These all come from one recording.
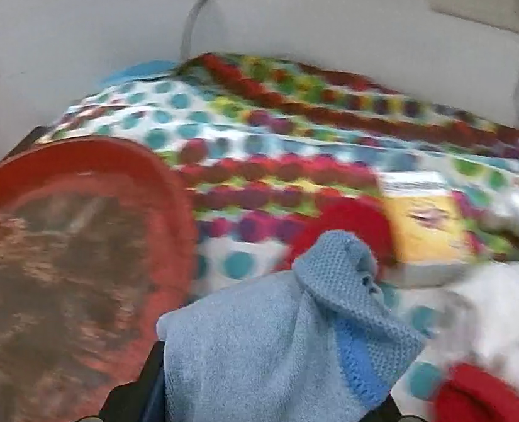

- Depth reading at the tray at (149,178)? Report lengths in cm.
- 32.8cm
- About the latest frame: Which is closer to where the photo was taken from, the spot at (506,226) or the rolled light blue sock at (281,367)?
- the rolled light blue sock at (281,367)
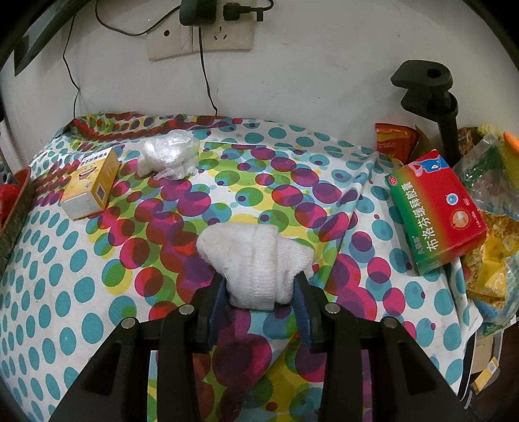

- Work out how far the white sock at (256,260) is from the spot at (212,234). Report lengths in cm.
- 3.1cm
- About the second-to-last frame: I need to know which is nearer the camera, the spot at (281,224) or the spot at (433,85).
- the spot at (281,224)
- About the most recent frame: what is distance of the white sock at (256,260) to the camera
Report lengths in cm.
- 10.1cm
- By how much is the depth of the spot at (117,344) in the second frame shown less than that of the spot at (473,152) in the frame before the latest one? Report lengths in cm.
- 28.4cm
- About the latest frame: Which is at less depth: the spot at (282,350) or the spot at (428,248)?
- the spot at (282,350)
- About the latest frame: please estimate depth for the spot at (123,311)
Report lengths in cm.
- 10.4cm
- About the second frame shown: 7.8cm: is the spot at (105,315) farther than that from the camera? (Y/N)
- Y
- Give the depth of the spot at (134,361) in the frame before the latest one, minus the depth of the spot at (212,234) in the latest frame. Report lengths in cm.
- 11.4cm
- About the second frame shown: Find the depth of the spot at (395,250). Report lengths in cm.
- 14.3cm
